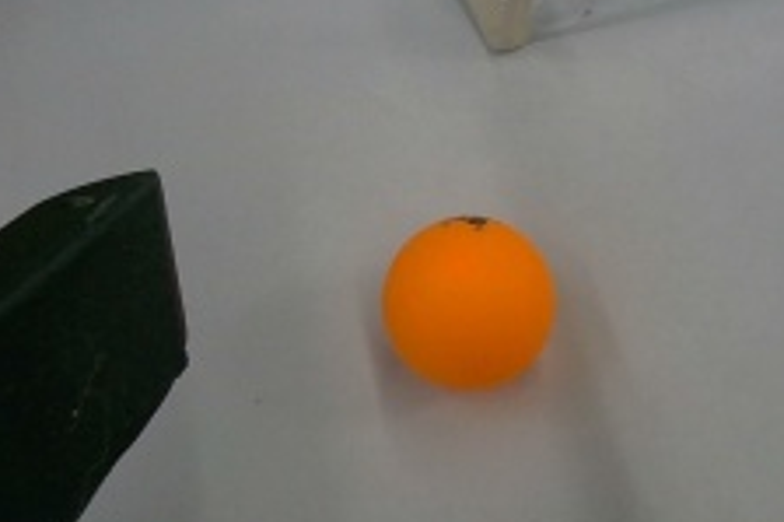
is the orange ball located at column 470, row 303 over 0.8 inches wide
yes
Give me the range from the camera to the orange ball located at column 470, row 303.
It's 16.6 centimetres away.
